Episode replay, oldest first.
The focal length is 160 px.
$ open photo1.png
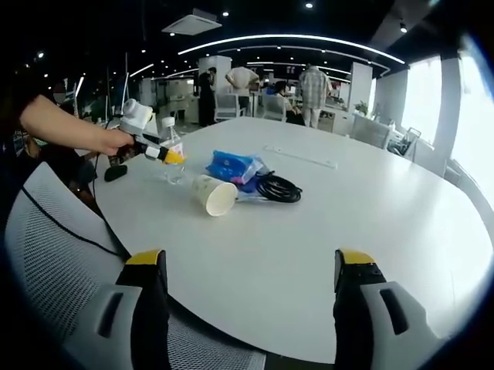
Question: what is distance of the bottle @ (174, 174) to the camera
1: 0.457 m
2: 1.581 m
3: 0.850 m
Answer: 1

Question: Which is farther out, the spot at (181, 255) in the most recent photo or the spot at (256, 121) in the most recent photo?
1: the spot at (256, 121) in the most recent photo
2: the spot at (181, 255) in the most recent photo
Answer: 1

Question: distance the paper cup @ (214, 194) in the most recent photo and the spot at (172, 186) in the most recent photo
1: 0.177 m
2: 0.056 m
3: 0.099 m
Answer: 1

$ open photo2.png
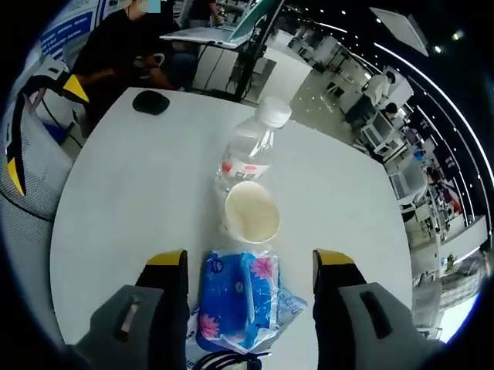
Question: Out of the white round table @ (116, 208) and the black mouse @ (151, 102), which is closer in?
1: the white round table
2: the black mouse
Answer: 1

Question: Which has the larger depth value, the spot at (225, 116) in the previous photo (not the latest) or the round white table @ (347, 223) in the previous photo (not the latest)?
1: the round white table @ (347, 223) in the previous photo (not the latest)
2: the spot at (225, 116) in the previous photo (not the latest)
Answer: 2

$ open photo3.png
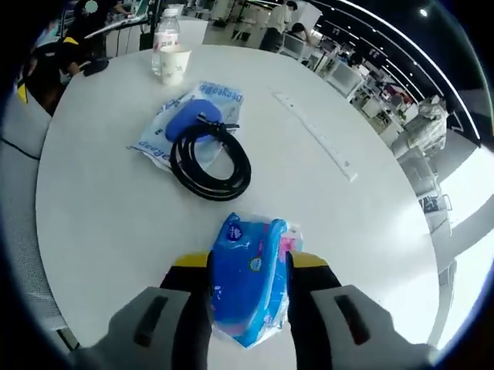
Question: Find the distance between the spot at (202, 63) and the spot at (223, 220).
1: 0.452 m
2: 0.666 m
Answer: 1

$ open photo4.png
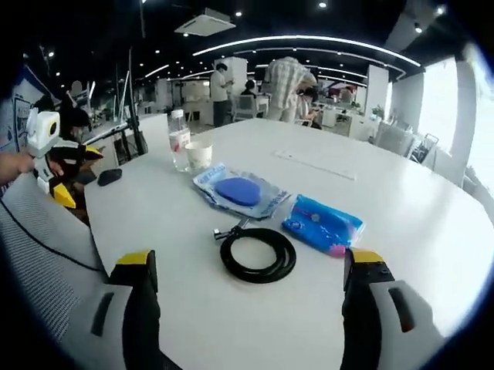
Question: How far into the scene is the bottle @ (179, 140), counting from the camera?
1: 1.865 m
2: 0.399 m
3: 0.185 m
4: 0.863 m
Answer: 2

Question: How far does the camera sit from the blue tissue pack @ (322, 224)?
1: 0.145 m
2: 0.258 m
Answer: 2

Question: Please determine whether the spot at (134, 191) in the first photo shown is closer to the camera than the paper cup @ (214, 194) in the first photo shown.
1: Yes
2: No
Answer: 2

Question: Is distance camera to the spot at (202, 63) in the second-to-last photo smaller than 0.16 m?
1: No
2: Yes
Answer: 1

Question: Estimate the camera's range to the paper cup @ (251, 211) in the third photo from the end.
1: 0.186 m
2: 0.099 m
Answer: 1

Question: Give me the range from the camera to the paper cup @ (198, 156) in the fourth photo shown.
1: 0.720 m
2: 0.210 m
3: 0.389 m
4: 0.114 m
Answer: 3

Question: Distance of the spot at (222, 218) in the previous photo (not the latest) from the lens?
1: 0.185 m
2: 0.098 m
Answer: 1

